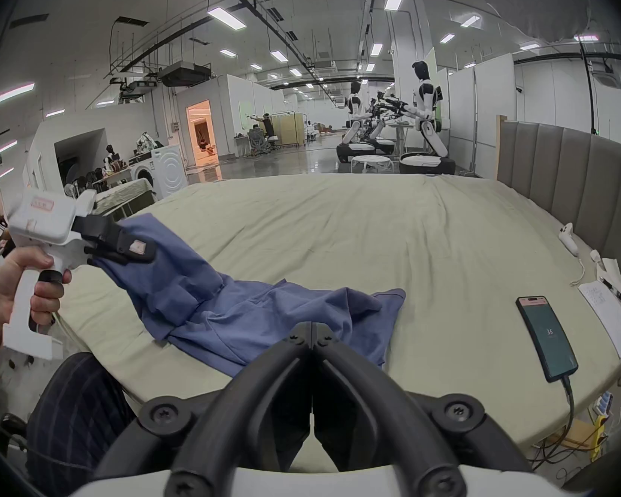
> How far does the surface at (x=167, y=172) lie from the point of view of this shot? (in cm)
232.3 cm
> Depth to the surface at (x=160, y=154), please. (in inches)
84.3 in
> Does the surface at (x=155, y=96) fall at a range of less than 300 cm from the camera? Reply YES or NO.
NO
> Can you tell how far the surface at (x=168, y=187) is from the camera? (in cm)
237.4 cm
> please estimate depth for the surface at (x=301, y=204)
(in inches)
27.2 in
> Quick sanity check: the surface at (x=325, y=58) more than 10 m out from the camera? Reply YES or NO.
NO
